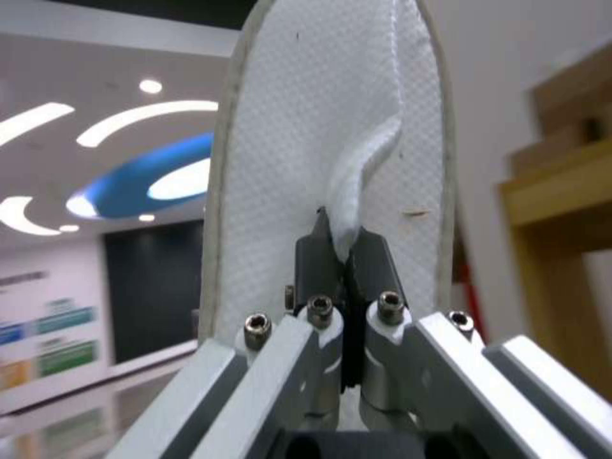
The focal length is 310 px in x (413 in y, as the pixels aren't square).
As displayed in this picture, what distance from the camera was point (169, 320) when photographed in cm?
557.7

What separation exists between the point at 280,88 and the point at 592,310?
1204 mm

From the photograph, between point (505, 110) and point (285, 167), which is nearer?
point (285, 167)

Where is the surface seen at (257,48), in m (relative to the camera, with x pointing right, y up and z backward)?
(-0.030, 0.081, -0.181)

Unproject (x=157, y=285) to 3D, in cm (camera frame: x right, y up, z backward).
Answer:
(-274.4, -76.9, -559.3)

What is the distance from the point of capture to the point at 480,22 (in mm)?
1452

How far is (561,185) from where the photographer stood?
74.9 centimetres

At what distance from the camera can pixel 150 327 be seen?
5434mm

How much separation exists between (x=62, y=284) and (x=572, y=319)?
6470 millimetres

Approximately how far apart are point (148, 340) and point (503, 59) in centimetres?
583.8

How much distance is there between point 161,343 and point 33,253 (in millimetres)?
2327

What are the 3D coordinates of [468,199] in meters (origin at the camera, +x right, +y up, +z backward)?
(0.844, 0.121, -1.588)

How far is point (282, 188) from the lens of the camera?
0.167 m

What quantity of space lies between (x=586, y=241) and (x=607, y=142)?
0.424 metres

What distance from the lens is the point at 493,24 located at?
143.8 centimetres

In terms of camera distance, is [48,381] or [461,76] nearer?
[461,76]

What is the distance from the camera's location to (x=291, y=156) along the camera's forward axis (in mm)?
172

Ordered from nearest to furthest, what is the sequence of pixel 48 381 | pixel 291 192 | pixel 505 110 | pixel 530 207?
pixel 291 192 → pixel 530 207 → pixel 505 110 → pixel 48 381

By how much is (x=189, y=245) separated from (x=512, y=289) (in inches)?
216.58

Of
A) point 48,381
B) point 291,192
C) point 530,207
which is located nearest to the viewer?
point 291,192

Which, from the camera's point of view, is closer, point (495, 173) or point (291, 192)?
point (291, 192)

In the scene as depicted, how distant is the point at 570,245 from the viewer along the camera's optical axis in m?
0.944

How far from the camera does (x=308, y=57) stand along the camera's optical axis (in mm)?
182
